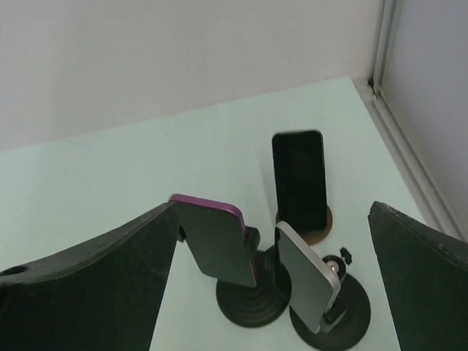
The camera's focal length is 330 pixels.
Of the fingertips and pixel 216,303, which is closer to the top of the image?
the fingertips
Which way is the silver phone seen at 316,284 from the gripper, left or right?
right
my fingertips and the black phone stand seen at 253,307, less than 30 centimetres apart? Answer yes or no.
no
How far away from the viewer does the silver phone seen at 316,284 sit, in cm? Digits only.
26.5
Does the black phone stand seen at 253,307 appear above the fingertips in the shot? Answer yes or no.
no
